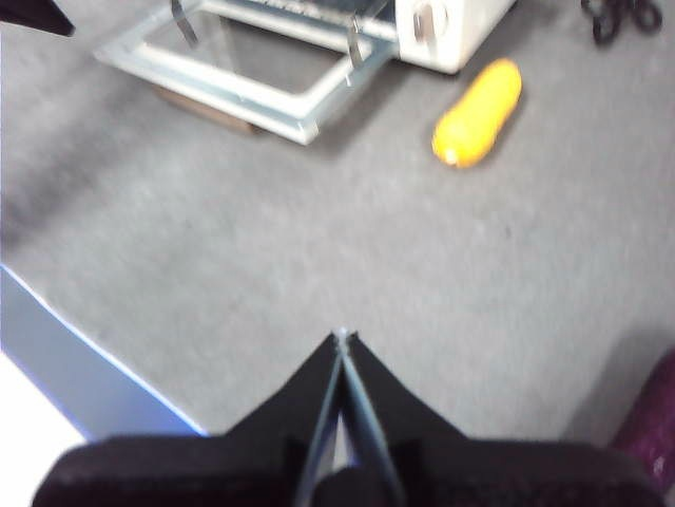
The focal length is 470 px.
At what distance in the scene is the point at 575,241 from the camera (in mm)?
372

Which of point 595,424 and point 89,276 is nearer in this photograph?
point 595,424

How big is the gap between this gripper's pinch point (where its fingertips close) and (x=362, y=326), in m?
0.220

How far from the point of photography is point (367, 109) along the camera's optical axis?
1.580 feet

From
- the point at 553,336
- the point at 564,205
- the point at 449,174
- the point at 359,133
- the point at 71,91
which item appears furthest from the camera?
the point at 71,91

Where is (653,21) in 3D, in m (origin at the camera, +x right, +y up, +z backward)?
(0.325, 0.244, -0.501)

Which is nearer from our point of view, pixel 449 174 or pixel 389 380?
pixel 389 380

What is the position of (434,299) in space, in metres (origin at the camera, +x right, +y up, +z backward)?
(0.066, -0.036, -0.358)

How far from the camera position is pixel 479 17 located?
1.440ft

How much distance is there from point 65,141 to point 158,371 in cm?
29.5

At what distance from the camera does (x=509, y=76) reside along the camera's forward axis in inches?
17.14

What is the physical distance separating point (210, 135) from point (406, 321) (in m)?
0.282

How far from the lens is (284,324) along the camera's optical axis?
1.178ft

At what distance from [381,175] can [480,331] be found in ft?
0.550

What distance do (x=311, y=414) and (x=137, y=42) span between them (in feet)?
1.798

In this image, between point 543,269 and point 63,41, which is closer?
point 543,269

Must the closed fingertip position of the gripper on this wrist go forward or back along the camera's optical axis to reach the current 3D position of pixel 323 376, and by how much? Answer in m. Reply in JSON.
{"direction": "back", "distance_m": 0.033}

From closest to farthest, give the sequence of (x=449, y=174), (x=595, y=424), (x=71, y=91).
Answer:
(x=595, y=424) < (x=449, y=174) < (x=71, y=91)

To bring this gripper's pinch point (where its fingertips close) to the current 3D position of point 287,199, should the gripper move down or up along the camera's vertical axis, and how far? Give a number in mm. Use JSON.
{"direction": "up", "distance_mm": 74}

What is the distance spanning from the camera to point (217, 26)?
594mm

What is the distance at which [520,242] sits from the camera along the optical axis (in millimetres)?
377

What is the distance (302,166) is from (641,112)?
31.6cm

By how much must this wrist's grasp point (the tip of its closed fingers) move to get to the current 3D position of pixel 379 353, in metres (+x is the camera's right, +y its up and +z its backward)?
(0.024, -0.046, -0.206)

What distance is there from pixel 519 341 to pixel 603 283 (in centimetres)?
8.0

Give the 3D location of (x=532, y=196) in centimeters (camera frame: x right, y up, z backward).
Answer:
(15.6, 4.6, -39.9)

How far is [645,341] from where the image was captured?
32.4cm

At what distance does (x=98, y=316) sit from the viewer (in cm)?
37.9
